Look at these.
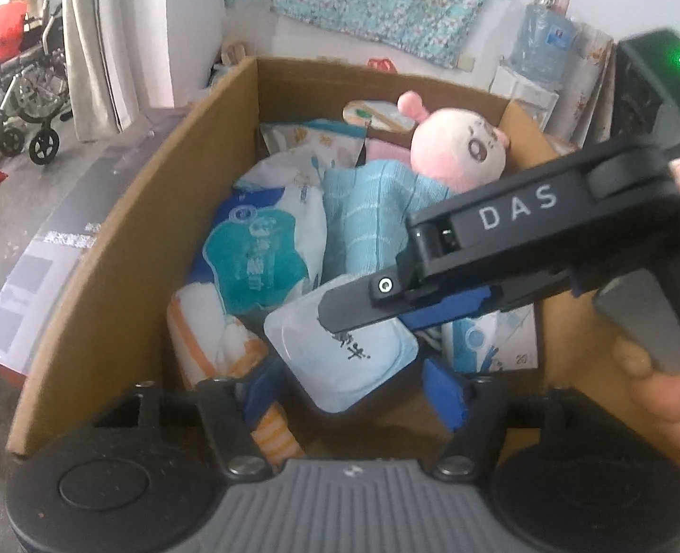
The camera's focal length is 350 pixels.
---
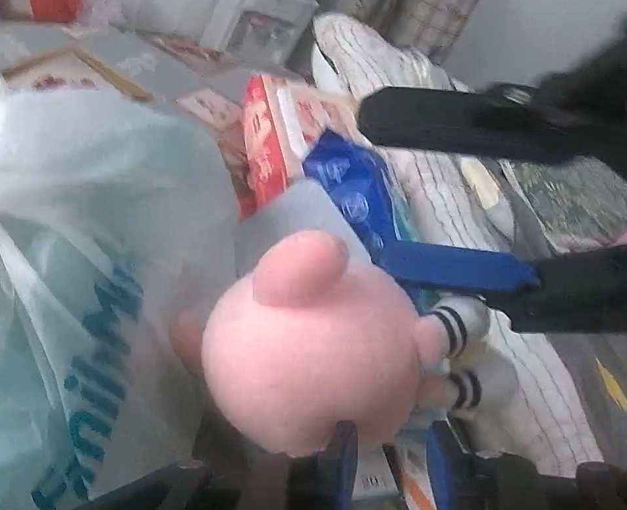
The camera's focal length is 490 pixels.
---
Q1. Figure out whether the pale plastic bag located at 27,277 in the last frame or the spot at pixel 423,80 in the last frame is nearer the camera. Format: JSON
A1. {"value": "pale plastic bag located at 27,277 in the last frame"}

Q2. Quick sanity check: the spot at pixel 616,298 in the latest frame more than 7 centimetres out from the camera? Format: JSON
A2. {"value": true}

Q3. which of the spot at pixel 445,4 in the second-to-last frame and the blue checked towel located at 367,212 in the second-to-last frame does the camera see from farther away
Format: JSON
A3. {"value": "spot at pixel 445,4 in the second-to-last frame"}

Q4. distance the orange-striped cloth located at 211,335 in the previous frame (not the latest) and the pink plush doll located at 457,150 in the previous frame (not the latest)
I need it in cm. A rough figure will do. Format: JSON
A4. {"value_cm": 23}

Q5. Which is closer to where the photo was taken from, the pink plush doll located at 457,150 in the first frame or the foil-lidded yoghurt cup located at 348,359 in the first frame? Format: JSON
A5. {"value": "foil-lidded yoghurt cup"}

